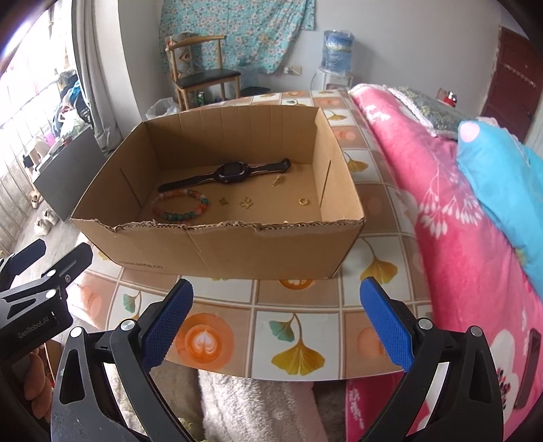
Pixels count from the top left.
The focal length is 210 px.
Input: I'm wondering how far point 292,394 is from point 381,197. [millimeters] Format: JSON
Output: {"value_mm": 295}
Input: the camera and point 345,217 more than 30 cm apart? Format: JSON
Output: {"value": false}
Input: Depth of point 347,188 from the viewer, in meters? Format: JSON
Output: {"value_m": 0.174}
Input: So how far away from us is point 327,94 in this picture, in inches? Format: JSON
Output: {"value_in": 21.9}
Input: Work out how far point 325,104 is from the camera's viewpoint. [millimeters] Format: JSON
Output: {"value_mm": 510}
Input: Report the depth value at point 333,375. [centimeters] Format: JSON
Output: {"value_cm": 16.5}
